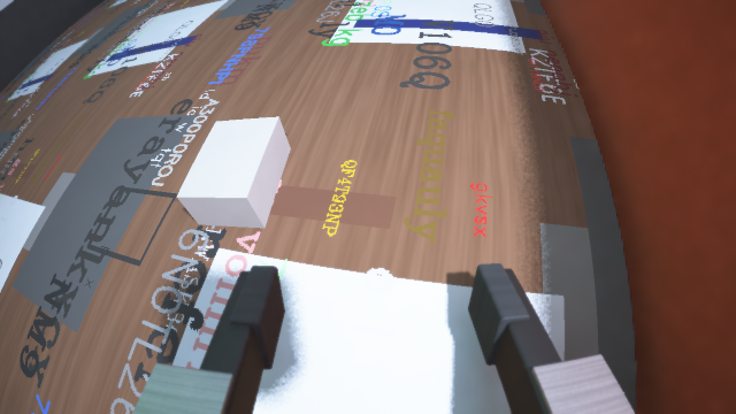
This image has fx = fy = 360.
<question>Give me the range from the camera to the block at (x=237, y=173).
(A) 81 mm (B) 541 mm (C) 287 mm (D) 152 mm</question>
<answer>D</answer>
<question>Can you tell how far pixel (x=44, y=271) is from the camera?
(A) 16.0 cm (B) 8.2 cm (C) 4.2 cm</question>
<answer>A</answer>
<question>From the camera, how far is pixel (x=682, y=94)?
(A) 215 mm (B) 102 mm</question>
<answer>B</answer>
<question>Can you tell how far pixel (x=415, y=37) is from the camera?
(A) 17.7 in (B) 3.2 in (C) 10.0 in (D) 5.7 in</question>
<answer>C</answer>
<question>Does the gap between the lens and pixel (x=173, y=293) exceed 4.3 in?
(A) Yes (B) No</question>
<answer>A</answer>
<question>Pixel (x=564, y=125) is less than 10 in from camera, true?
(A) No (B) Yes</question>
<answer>B</answer>
